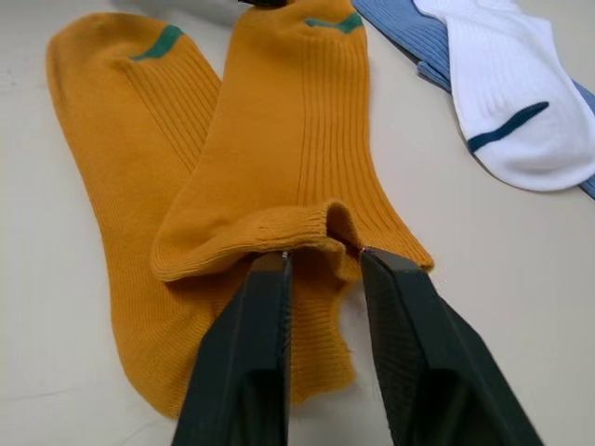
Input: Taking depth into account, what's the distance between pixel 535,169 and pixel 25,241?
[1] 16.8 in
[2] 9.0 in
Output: 2
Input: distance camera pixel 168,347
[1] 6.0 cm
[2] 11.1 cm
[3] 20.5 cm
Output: 2
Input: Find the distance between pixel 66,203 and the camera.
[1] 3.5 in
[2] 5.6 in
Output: 2
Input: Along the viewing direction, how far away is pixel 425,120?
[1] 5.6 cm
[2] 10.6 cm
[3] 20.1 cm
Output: 3
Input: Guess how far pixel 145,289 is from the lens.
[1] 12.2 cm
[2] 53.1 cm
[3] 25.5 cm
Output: 1
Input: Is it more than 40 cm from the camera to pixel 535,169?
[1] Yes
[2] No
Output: 2
